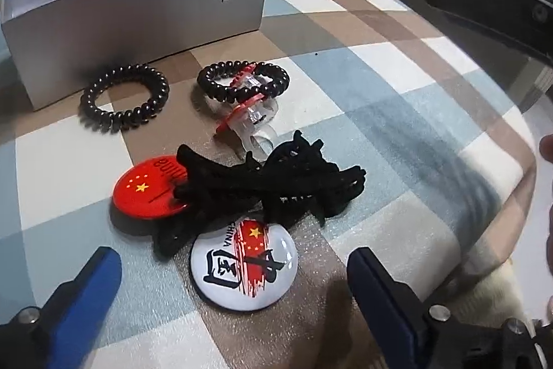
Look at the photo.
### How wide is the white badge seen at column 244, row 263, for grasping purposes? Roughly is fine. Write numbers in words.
forty-two millimetres

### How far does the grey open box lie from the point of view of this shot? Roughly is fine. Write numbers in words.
one hundred fifty-five millimetres

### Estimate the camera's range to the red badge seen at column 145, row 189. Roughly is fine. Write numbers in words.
one hundred twenty-two millimetres

